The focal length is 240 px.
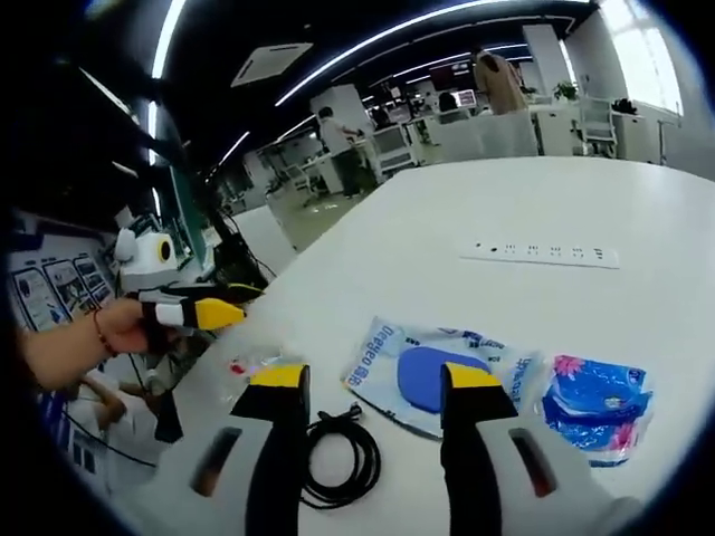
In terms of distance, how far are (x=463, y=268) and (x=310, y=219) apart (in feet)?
11.848

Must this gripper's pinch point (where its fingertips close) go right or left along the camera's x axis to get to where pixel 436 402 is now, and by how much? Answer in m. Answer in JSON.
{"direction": "right", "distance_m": 0.055}

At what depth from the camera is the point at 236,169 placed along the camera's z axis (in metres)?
4.402

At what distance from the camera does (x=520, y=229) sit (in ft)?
1.254

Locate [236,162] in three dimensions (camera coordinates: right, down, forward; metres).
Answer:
(-3.024, -2.201, 4.342)

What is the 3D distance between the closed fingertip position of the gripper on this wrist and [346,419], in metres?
0.156

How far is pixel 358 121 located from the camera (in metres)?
4.179

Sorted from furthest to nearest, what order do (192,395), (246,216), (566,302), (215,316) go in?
(246,216), (192,395), (566,302), (215,316)

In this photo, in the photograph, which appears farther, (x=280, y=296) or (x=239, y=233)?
(x=239, y=233)

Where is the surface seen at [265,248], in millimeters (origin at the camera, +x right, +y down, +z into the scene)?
(-929, -103, 1932)

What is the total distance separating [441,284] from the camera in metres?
0.359

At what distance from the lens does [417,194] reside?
0.707m

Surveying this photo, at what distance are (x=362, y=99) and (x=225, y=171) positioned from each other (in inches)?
134.04

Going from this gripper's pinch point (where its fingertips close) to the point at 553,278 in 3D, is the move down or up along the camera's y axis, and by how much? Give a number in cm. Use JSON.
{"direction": "up", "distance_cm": 2.9}

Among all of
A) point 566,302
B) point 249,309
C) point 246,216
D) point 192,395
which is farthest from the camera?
point 246,216

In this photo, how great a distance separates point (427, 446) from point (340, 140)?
3.822 metres

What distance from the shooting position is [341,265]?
528mm

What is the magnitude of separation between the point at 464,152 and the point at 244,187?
5112mm

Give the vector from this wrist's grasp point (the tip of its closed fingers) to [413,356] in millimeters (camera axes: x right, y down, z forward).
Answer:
(40, 60, 133)

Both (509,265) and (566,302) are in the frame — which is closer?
(566,302)

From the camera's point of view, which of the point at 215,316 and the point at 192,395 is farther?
the point at 192,395

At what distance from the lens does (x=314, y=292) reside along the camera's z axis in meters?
0.481

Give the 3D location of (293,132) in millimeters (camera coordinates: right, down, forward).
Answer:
(-1716, -2837, 4467)

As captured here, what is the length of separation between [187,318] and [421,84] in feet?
15.187

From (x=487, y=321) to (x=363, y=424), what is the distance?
7.78 inches

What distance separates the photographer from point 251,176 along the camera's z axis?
15.138 ft

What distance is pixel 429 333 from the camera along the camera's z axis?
0.919 ft
